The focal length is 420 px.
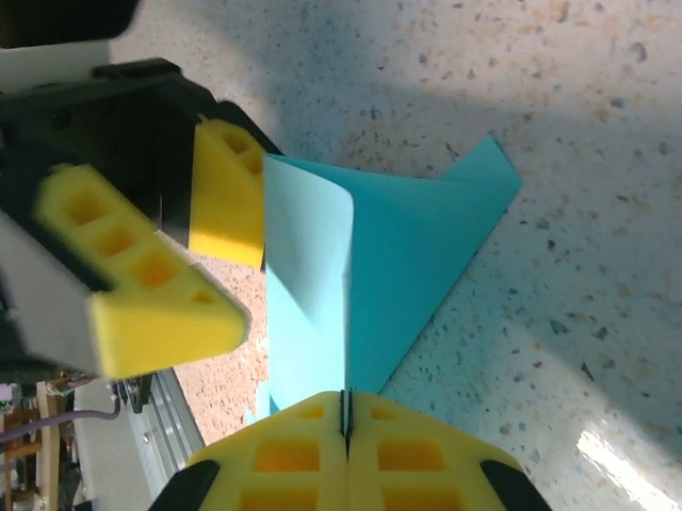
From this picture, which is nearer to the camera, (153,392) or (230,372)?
(230,372)

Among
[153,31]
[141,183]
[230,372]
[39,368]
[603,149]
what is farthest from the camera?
[153,31]

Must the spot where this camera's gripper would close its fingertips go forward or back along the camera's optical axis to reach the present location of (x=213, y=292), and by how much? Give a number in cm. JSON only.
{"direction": "forward", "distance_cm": 1.8}

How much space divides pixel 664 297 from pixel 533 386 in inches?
1.53

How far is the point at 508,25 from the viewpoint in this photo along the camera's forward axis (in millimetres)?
113

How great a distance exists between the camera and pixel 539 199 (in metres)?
0.108

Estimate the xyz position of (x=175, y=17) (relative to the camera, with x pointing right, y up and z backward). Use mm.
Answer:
(-132, 191, -326)

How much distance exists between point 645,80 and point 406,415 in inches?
3.45

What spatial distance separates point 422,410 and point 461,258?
0.056 metres

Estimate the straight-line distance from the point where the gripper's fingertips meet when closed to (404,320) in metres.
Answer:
0.041

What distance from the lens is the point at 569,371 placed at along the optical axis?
0.340ft

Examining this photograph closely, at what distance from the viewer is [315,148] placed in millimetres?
184

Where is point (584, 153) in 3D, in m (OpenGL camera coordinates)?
(0.058, 0.026, -0.100)

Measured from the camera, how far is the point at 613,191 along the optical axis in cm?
9.5

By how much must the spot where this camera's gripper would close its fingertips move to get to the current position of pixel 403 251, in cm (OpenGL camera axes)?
(1.4, 3.7, -1.6)

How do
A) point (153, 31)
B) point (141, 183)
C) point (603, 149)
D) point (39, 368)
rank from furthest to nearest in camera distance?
point (153, 31) → point (141, 183) → point (39, 368) → point (603, 149)

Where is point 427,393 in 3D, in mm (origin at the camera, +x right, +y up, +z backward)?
(28, -45, -139)

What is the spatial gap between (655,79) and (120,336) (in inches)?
5.26

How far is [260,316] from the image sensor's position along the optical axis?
0.229 meters

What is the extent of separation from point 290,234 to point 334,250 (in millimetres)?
25

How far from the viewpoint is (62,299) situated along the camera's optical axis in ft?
0.316

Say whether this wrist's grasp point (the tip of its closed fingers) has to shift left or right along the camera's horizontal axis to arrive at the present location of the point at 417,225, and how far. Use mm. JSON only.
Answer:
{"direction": "right", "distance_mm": 18}

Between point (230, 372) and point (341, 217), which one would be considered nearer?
point (341, 217)

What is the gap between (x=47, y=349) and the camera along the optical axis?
0.362 feet

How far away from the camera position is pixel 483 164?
0.393 ft

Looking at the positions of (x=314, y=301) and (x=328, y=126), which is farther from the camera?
(x=328, y=126)

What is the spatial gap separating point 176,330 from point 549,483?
0.343 feet
